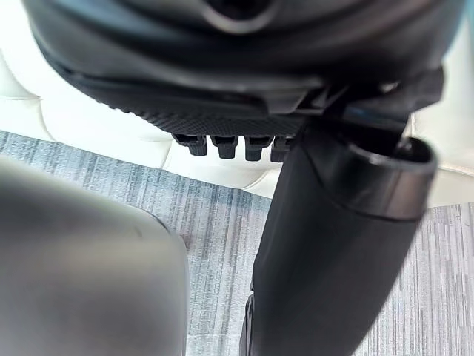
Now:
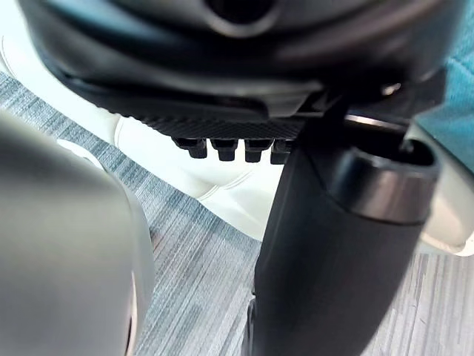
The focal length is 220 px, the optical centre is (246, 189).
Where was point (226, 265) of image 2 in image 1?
hidden
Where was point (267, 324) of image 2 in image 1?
on the gripper
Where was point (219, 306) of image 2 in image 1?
hidden
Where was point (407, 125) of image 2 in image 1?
on the gripper
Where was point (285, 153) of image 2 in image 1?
on the gripper
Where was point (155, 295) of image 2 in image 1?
hidden
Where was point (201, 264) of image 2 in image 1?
hidden
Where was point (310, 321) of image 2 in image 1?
on the gripper
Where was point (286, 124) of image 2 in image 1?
on the gripper
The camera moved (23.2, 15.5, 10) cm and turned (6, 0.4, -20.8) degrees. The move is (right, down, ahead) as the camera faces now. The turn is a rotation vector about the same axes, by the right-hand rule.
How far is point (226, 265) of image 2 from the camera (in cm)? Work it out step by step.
Match in image 1: hidden, so can't triangulate
Depth ≈ 63.7 cm
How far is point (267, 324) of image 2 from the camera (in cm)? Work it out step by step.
Match in image 1: it moves with the camera, so can't triangulate
Depth ≈ 7.2 cm
